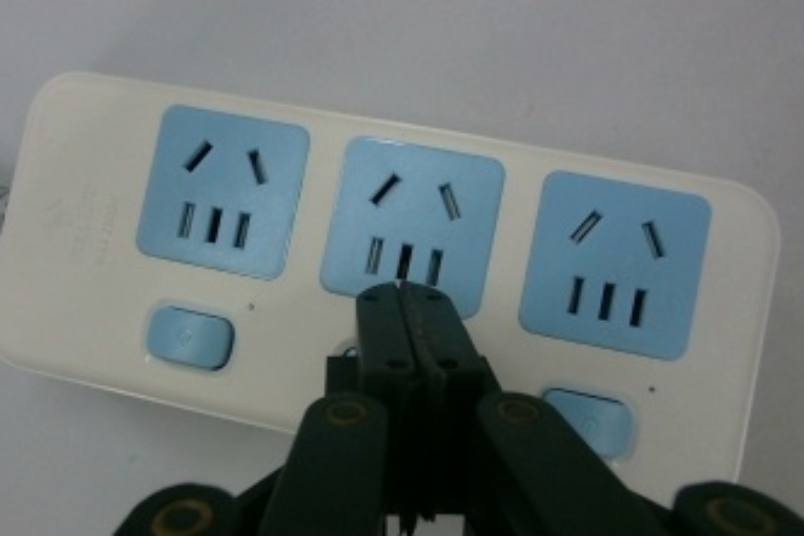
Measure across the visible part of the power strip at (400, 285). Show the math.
Real span ≈ 16.4 cm
Edge pixels: (7, 210), (759, 354)
Span in pixels = √((759 − 7)² + (354 − 210)²) = 766 px
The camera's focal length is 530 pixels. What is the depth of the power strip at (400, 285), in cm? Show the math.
Distance = focal length × real span ÷ span in pixels = 530 × 16.4 ÷ 766 = 11.3 cm
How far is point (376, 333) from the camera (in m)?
0.083
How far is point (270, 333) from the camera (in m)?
0.111
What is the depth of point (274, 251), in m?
0.112
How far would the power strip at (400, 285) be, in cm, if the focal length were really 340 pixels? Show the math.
Distance = focal length × real span ÷ span in pixels = 340 × 16.4 ÷ 766 = 7.3 cm
